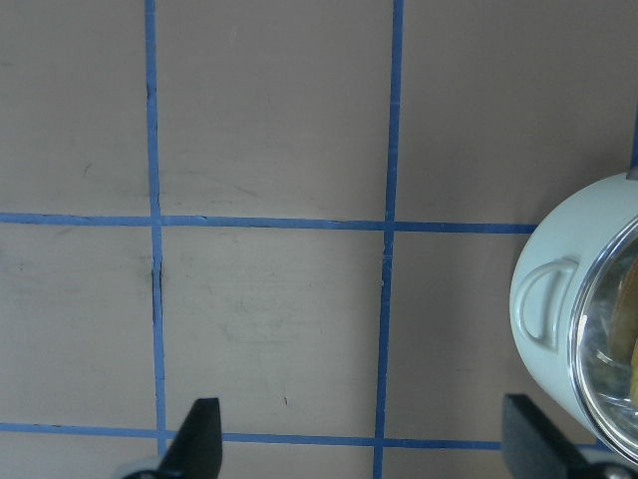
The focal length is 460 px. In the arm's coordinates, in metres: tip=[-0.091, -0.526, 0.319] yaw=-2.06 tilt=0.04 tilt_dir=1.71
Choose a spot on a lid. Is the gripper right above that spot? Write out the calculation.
Lid: pixel (603, 299)
Going straight down, the gripper lands at: (344, 256)
Gap right in the image ~ 0.194 m
Gap up in the image ~ -0.012 m
Image right, in the arm's axes = (cos(yaw), sin(yaw)) = (cos(-2.06), sin(-2.06)) = (-0.470, -0.883)
Image up, in the arm's axes = (-sin(yaw), cos(yaw)) = (0.883, -0.470)
Move = gap right * image right + gap up * image up = 0.194 * (-0.470, -0.883) + (-0.012) * (0.883, -0.470) = (-0.102, -0.166) m
Goal = tip + move = (-0.091, -0.526) + (-0.102, -0.166) = (-0.193, -0.692) m
Distance to move = sqrt((-0.102)**2 + (-0.166)**2) = 0.195 m
Lined up (within 0.02 m)? 0.195 >= 0.02, so no
